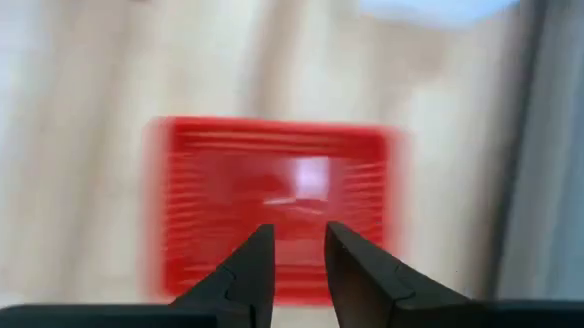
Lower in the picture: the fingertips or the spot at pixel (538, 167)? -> The fingertips.
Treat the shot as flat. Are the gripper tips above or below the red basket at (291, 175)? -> Below.
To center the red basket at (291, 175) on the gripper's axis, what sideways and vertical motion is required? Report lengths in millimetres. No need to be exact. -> Right 7 mm, down 30 mm.
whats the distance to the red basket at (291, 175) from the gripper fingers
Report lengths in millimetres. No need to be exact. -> 155 mm.
